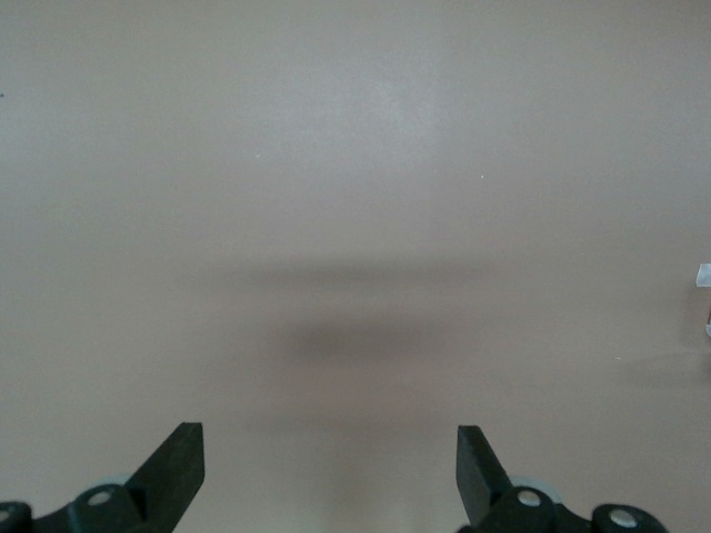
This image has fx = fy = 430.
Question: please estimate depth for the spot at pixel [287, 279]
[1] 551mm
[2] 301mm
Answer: [1] 551mm

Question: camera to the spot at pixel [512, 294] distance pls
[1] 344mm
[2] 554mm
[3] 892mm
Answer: [2] 554mm

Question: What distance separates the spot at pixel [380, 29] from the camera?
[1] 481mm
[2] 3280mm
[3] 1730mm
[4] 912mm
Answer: [1] 481mm

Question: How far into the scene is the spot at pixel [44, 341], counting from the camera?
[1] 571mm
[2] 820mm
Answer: [1] 571mm

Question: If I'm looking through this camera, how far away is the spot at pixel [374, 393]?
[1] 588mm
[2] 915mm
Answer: [1] 588mm

